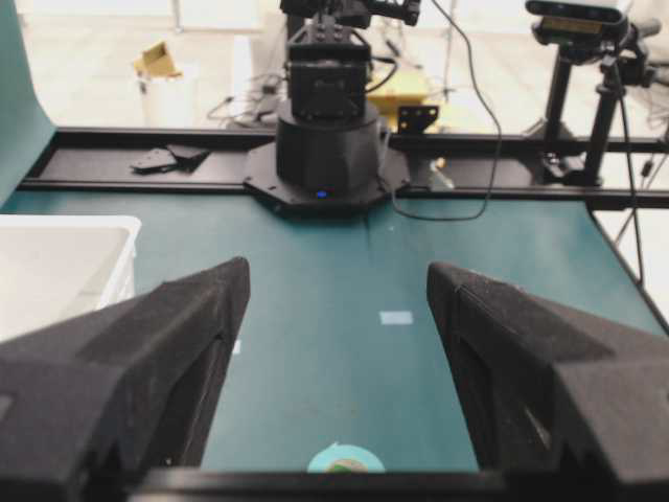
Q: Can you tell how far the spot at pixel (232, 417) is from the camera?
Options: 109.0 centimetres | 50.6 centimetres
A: 50.6 centimetres
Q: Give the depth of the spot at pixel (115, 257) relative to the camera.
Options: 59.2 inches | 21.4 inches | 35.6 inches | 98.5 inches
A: 21.4 inches
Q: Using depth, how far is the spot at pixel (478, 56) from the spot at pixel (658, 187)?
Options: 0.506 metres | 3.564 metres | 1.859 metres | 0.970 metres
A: 3.564 metres
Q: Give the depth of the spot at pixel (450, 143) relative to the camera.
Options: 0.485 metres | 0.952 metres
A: 0.952 metres
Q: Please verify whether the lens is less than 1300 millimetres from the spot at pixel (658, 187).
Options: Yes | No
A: Yes
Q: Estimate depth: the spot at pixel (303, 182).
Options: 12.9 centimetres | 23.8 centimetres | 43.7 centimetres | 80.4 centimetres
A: 80.4 centimetres
